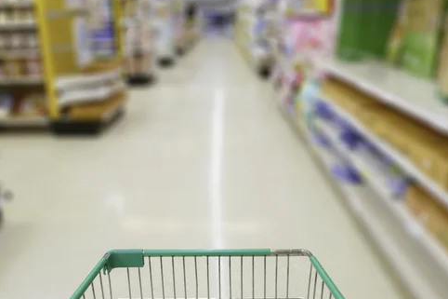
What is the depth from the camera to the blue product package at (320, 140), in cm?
381.2
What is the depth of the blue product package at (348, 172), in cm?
310.9
